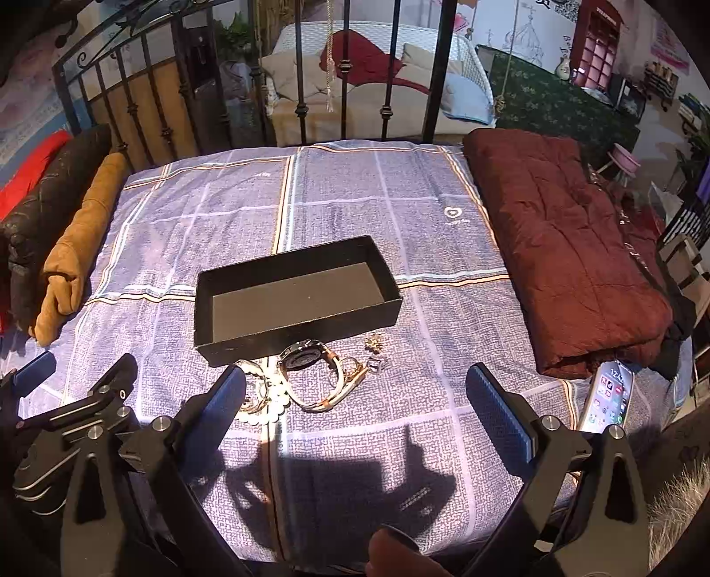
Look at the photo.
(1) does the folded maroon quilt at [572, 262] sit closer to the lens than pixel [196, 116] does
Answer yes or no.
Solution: Yes
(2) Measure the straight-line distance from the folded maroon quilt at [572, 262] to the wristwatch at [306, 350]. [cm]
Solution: 32.0
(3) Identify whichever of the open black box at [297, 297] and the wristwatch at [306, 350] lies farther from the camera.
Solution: open black box
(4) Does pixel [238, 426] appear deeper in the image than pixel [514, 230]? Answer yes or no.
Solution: No
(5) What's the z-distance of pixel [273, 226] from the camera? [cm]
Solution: 37.2
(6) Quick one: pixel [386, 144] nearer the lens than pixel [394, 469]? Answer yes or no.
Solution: No
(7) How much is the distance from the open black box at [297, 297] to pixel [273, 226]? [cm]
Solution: 13.2
